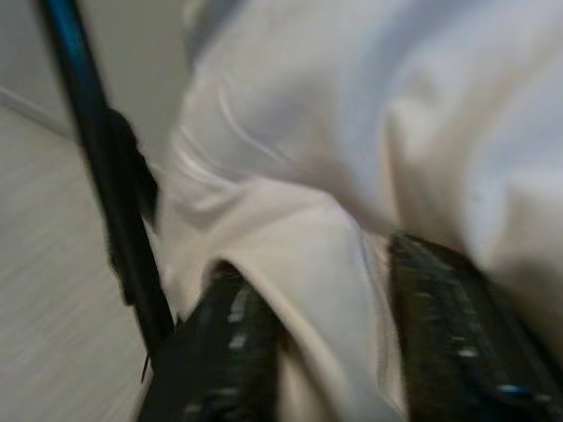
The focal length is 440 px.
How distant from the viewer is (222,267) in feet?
0.26

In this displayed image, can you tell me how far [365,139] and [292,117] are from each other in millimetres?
21

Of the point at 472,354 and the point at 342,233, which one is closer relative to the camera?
the point at 472,354

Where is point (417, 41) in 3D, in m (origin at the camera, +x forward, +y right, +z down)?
(0.095, 0.030, -0.038)

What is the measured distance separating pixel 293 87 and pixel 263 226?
0.04 metres

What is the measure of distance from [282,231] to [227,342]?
0.103 ft

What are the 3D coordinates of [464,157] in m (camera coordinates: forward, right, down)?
(0.080, 0.034, -0.010)

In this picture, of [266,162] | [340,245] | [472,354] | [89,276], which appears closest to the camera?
[472,354]

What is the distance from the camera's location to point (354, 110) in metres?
0.10

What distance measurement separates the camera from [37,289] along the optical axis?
2.898 feet

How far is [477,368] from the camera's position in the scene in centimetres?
6.0

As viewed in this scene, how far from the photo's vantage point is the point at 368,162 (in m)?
0.10

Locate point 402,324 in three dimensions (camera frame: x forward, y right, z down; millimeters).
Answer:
(78, 22, 20)

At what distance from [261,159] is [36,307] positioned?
0.91 meters

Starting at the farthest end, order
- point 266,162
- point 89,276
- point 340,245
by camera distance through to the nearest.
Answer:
1. point 89,276
2. point 266,162
3. point 340,245

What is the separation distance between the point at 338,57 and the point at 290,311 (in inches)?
2.43

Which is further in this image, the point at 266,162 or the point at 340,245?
the point at 266,162

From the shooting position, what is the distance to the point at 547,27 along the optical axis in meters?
0.08

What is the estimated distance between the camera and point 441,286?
7.0cm

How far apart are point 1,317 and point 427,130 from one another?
3.249 feet

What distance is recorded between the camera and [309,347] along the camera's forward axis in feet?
0.23

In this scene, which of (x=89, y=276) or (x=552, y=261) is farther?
(x=89, y=276)

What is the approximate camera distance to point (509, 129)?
7.6 cm
